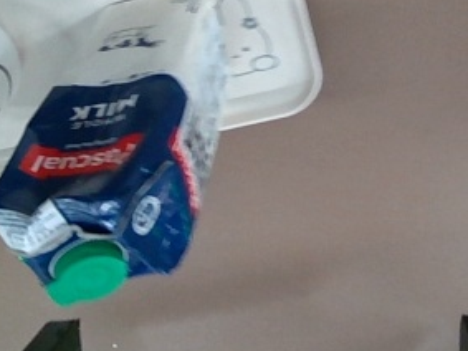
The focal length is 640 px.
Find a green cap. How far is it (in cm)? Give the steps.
Location: (90, 272)
Edges: (73, 249), (97, 298)
Size in the image = sqrt((97 - 73)^2 + (298 - 249)^2) = 55 px
Real size: about 2.1 cm
Distance from the camera = focal length * real size / size in the image = 640 * 2.1 / 55 = 24.4 cm
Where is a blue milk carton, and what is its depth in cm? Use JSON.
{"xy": [95, 202], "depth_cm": 23.7}
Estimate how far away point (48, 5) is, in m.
0.437
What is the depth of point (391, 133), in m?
0.509
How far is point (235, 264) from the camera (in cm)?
58.0
